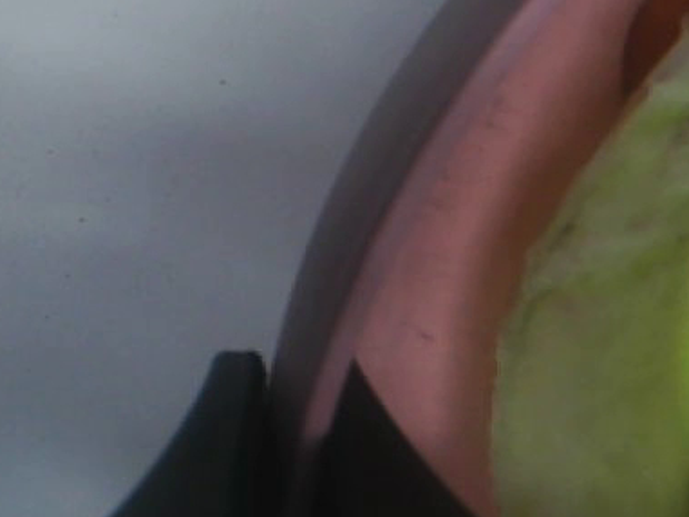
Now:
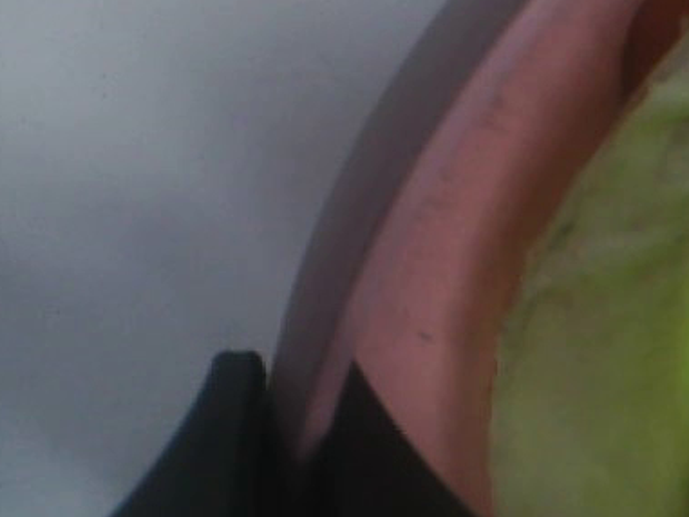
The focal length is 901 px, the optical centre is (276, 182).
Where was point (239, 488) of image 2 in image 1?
on the gripper
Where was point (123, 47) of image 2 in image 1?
[182, 247]
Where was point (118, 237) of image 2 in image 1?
hidden
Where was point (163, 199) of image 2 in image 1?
[253, 344]
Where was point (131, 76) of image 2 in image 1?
[195, 265]
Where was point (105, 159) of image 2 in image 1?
[196, 334]
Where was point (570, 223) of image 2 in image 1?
moved
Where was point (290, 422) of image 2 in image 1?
on the gripper
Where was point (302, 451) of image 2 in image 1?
on the gripper
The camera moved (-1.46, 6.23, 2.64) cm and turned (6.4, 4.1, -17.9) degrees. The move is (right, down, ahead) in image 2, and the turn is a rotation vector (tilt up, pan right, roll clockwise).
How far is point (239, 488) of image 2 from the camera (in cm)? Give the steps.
In image 1: it moves with the camera, so can't triangulate
Estimated depth ≈ 8.4 cm
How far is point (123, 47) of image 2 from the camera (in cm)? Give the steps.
In image 1: (182, 247)
Lens distortion: small
With the camera's turn undone = (182, 247) rotated by (-6.4, -4.1, 17.9) degrees = (84, 306)
Parallax in y = 306 - 47 = 259 px
Pixels from centre = 306 - 182 = 124 px
Depth = (focal length × move down - pixels from centre × move ahead) / parallax = (901 × 6.23 - 124 × 2.64) / 259 = (5613.23 - 327.36) / 259 = 5285.87 / 259 = 20.4 cm
